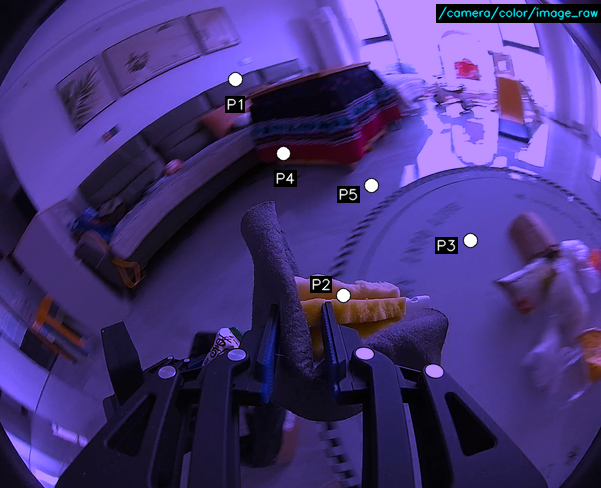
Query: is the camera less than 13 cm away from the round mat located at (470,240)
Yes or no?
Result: no
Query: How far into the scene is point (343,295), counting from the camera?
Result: 13.7 cm
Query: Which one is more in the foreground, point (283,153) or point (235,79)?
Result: point (283,153)
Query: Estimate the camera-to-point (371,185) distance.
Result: 126.7 cm
